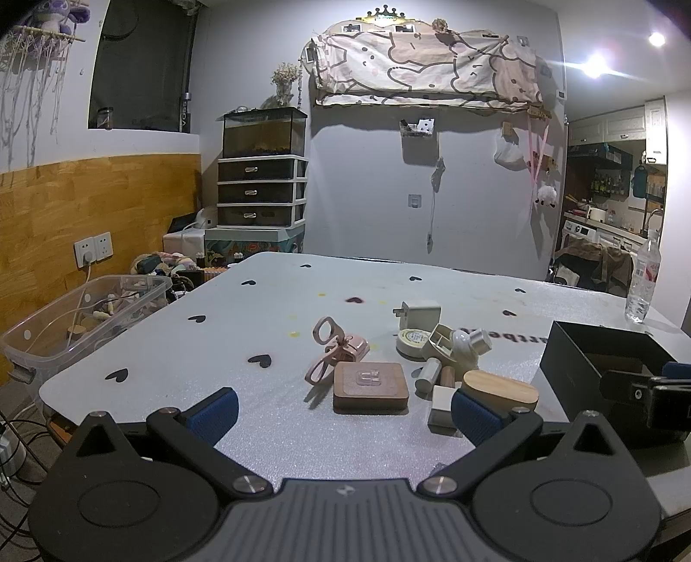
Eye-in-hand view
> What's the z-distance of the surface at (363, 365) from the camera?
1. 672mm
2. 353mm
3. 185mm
2.
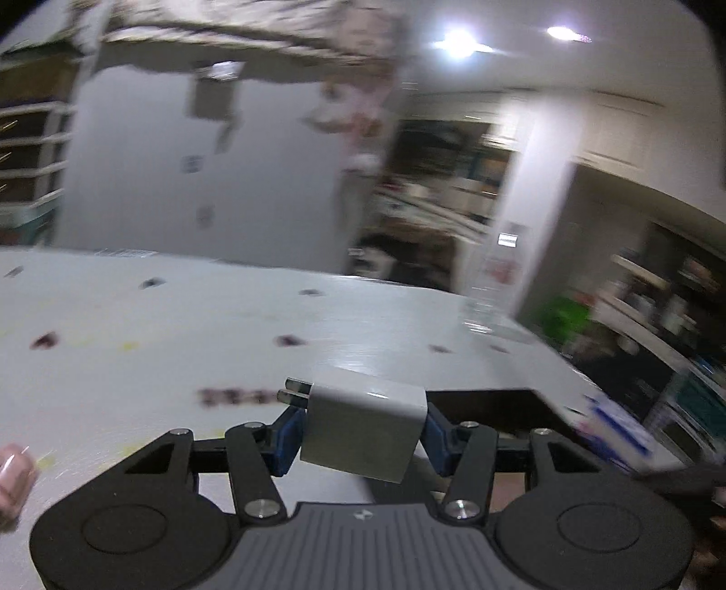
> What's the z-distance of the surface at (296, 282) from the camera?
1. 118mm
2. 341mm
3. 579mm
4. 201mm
3.
